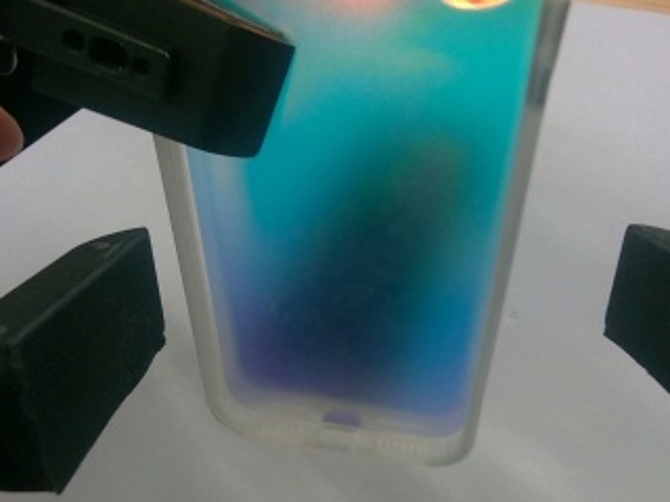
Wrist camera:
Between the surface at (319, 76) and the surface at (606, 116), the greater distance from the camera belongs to the surface at (606, 116).
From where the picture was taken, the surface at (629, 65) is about 0.277 m away.
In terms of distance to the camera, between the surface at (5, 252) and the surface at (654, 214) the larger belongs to the surface at (5, 252).
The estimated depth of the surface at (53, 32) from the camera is 0.070 m.
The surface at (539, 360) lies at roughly 0.191 m from the camera.
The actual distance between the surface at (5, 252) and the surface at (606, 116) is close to 0.405 m.
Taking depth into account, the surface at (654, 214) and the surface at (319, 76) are 0.205 m apart.
